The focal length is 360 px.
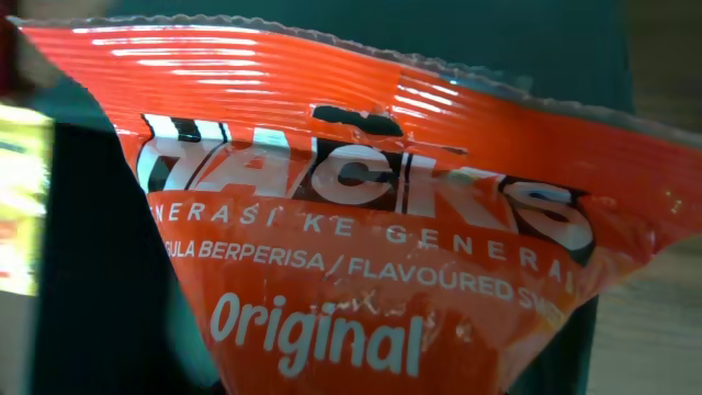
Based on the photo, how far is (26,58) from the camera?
0.806 ft

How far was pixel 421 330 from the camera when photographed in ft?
0.223

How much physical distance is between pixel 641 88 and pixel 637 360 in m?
0.121

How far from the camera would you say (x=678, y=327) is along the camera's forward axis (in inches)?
6.02

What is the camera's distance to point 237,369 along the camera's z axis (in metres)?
0.063

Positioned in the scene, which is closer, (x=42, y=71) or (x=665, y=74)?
(x=665, y=74)

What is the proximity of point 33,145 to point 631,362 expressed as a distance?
35.2 centimetres

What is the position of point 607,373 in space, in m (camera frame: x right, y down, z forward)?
(0.118, 0.081, 0.160)

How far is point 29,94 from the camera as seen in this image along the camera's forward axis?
243mm

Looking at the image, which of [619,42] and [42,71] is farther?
[42,71]

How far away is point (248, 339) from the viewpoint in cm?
6.7

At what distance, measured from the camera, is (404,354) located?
66mm

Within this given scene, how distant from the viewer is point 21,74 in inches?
9.66

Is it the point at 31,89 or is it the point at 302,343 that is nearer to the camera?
the point at 302,343

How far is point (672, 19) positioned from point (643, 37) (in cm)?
1.2

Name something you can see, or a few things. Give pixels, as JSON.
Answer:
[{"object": "packet", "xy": [362, 254]}, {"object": "dark container", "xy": [88, 274]}]

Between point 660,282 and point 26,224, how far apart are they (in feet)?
1.154

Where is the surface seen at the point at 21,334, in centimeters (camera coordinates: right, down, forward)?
(-23.1, 9.8, 25.0)
